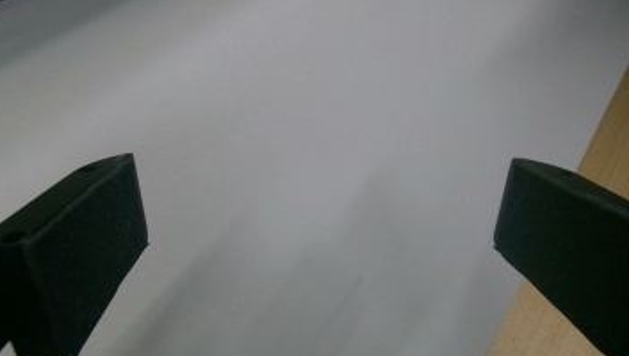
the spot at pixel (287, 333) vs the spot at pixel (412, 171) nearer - The spot at pixel (287, 333)
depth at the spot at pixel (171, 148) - 5.8 in
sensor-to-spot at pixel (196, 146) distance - 5.9 in
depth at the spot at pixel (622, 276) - 2.6 in
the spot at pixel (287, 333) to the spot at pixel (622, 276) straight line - 3.4 in
